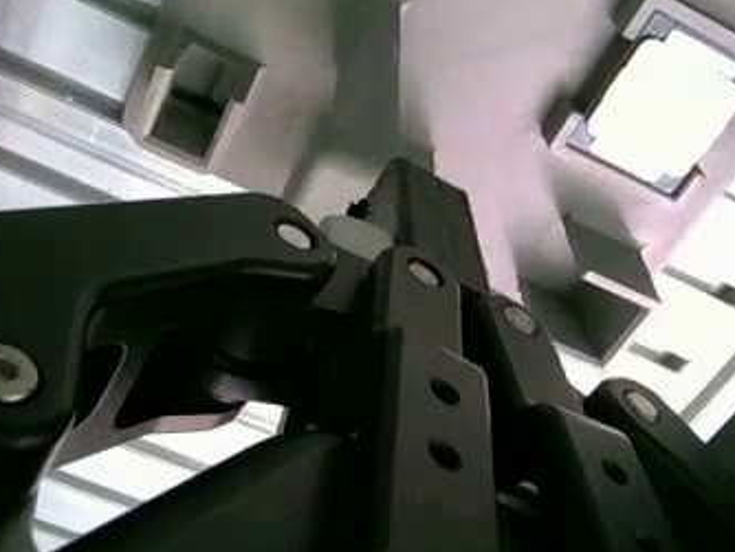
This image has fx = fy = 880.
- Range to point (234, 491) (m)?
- About 0.079 metres from the camera.
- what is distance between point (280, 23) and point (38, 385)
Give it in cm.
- The distance is about 25.0 centimetres.
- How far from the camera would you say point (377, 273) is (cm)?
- Approximately 12.2 centimetres.
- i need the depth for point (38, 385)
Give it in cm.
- The depth is 7.6 centimetres.
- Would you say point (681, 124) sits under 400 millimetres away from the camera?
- Yes
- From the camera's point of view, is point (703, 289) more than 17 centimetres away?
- Yes
